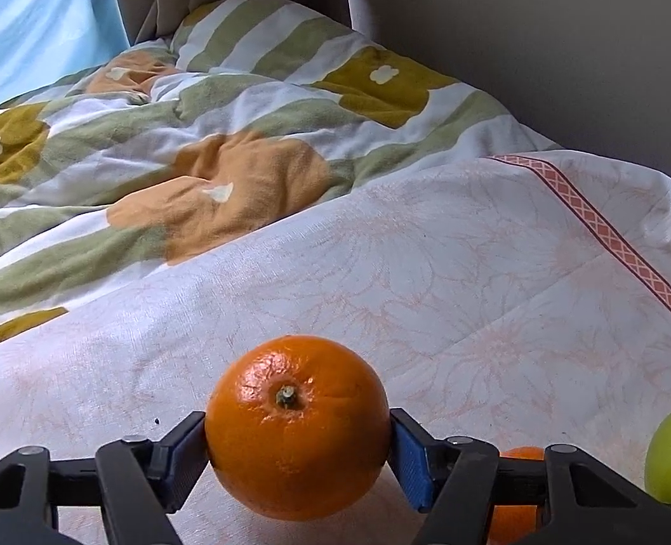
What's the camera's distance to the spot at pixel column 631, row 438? The spot at pixel column 631, row 438 has a depth from the camera of 17.1 cm.
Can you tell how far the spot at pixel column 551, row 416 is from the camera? The distance between the lens and the spot at pixel column 551, row 416 is 18.2 cm.
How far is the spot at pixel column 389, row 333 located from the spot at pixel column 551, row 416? distance from the spot at pixel column 389, row 333 to the spot at pixel column 551, row 416 is roughly 8.3 cm
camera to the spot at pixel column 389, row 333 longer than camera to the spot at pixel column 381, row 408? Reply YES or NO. YES
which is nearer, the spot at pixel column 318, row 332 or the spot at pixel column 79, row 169 Of the spot at pixel column 79, row 169 and the spot at pixel column 318, row 332, the one nearer the lens is the spot at pixel column 318, row 332.
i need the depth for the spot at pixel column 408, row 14 Relative to the camera, the spot at pixel column 408, row 14 sits at a depth of 104.7 cm.
